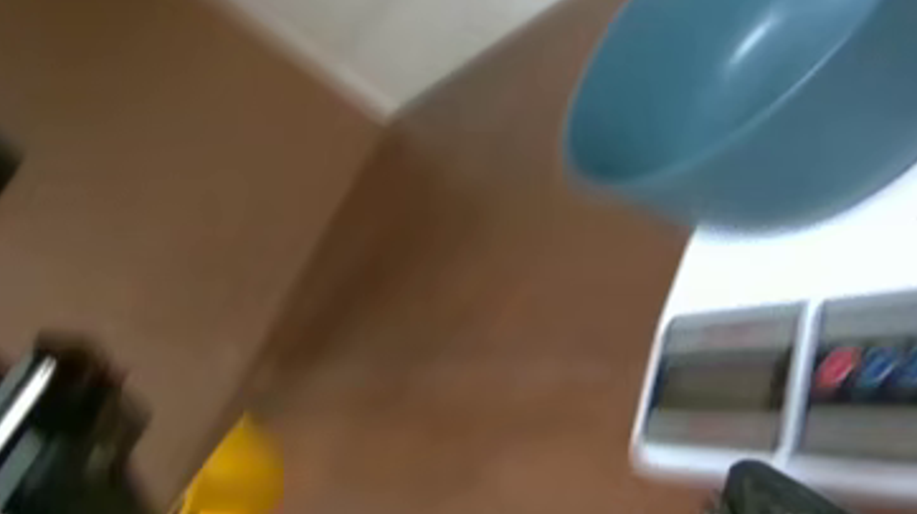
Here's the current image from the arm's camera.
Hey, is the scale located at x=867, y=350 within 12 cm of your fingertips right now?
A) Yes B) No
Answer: B
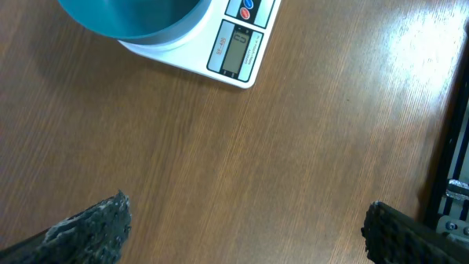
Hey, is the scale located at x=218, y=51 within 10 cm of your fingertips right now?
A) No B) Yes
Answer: A
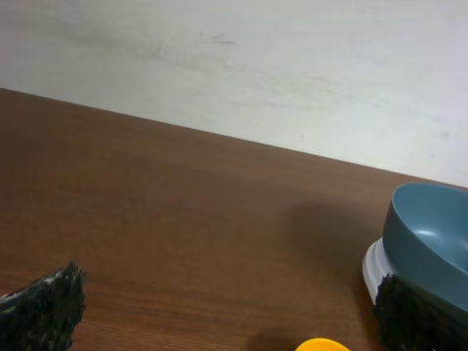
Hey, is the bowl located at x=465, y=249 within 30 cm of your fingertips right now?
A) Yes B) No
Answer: B
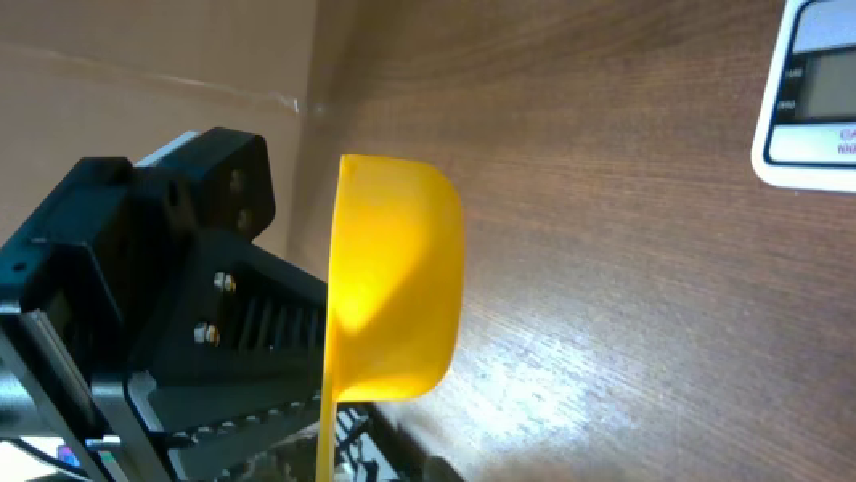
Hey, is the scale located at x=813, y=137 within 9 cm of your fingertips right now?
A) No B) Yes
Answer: A
